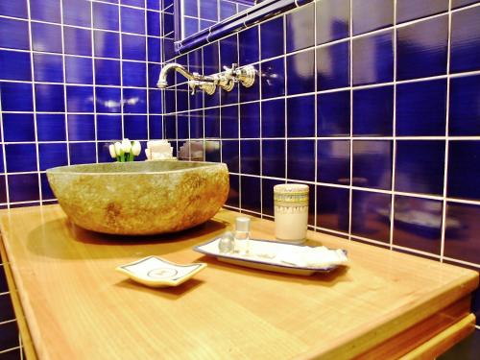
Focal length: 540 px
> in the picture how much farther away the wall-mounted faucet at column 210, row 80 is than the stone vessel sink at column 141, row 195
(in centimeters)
36.2 cm
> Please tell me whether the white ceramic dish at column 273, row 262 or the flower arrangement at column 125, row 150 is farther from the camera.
the flower arrangement
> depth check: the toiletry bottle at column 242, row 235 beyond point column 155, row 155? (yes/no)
no
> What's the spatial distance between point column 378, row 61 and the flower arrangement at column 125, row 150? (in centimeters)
83.1 cm
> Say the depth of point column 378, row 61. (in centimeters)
97.6 cm
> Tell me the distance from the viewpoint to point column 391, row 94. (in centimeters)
96.2 cm
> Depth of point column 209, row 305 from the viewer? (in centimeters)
75.8 cm
